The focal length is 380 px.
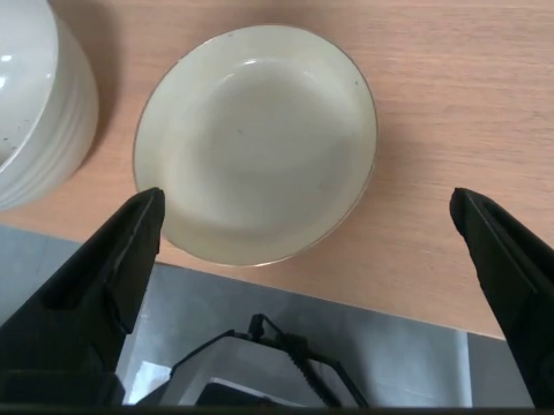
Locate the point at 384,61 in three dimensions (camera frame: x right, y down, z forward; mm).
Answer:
(59, -80, 206)

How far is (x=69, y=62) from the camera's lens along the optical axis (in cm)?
19.7

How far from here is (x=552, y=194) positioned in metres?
0.181

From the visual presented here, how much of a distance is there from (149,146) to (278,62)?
0.292 ft

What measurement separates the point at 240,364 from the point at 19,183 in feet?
2.644

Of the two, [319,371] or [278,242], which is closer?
[278,242]

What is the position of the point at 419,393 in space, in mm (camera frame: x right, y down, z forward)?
(313, 409, 822)

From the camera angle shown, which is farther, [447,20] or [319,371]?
[319,371]

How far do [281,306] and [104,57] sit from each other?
77.4cm

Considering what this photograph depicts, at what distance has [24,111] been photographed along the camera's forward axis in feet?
0.846

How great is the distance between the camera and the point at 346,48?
0.696 ft

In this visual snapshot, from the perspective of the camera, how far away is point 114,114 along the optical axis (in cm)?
25.3

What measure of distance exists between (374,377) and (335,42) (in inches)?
32.52

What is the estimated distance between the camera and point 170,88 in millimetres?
224

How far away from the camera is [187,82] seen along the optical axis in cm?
22.3

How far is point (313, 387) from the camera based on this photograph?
86.3cm
